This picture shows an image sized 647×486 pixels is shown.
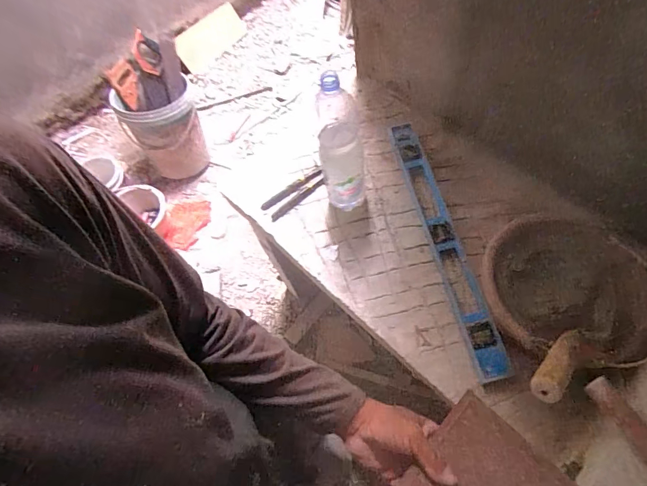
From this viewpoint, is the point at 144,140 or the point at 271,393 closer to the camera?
the point at 271,393

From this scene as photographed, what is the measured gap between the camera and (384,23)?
3.469 feet

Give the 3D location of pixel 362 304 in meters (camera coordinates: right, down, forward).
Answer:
(0.079, 0.122, 0.783)

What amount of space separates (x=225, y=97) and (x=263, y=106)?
10.00 inches

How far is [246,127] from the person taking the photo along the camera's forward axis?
7.165 ft

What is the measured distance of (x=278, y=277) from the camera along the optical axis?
1.65m

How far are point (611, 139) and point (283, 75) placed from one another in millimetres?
1873

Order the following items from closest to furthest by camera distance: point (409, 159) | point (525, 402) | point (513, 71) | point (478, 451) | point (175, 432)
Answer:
point (175, 432)
point (478, 451)
point (525, 402)
point (513, 71)
point (409, 159)

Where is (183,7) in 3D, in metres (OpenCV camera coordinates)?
(-0.793, -1.344, 2.350)

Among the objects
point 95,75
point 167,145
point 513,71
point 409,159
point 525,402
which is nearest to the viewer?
point 525,402

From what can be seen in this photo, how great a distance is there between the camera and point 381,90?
3.299ft

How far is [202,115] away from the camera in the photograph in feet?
7.47

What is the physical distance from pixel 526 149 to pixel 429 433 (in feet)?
2.16

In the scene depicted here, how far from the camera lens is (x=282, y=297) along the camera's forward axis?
1592 mm

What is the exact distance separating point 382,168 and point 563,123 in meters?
0.39

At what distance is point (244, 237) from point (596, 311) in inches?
55.41

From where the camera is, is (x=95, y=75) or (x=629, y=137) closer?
(x=629, y=137)

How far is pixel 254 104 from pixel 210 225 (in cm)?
81.1

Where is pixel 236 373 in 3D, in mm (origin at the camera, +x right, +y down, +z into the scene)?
(-93, 142, 441)

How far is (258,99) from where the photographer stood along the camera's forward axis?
2.25m

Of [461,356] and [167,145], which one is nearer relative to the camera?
[461,356]

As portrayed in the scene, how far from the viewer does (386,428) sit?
0.45m

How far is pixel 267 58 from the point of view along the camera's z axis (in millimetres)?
2362
